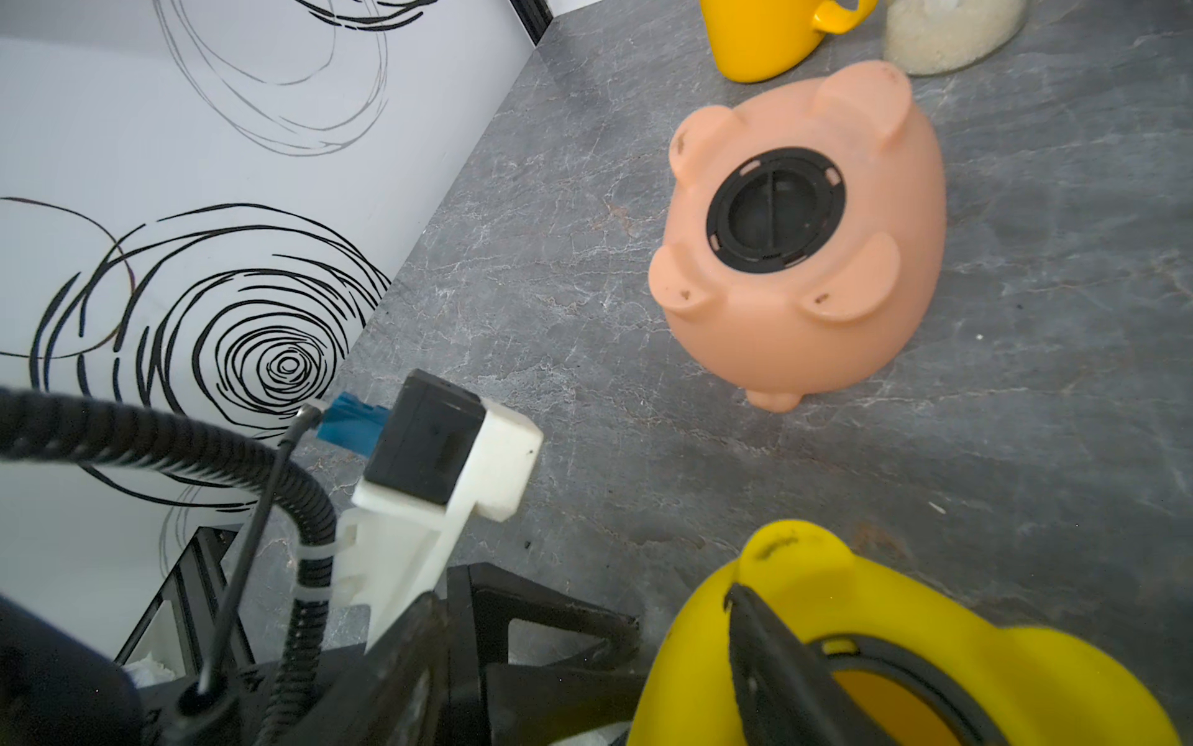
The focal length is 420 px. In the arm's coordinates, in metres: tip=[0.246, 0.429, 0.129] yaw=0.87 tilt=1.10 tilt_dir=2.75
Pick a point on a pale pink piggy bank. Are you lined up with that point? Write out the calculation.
Pale pink piggy bank: at (797, 262)
Going straight down, the gripper lands at: (668, 620)
Gap right in the image ≈ 0.064 m
Gap up in the image ≈ 0.093 m
Image right, in the arm's axes = (cos(yaw), sin(yaw)) = (cos(0.87), sin(0.87)) = (0.645, 0.764)
Image up, in the arm's axes = (-sin(yaw), cos(yaw)) = (-0.764, 0.645)
Move = gap right × image right + gap up × image up = 0.064 × (0.645, 0.764) + 0.093 × (-0.764, 0.645) = (-0.030, 0.109) m
New position = tip + move = (0.246, 0.429) + (-0.030, 0.109) = (0.216, 0.538) m
Distance to move = √((-0.030)² + 0.109²) = 0.113 m
Lined up (within 0.02 m)? 0.113 ≥ 0.02, so no
